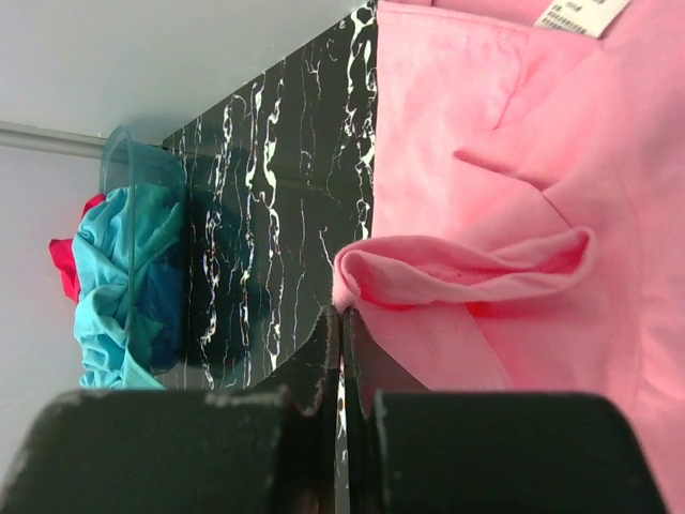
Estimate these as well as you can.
Does the spot at (471, 50) fall at a range of less than 5 inches from the camera? Answer in JSON.
Answer: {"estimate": false}
Does the spot at (579, 29) sit beyond the 4 inches mark from the camera? Answer in JSON.
Answer: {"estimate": true}
What distance is the spot at (299, 489) from the camera at in inches? Answer in JSON.
Answer: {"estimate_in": 1.9}
Camera distance of the spot at (560, 40) in inches? Answer in JSON.
Answer: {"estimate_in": 6.7}
The spot at (16, 174) — depth in inches? Answer in JSON.
Answer: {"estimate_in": 24.1}
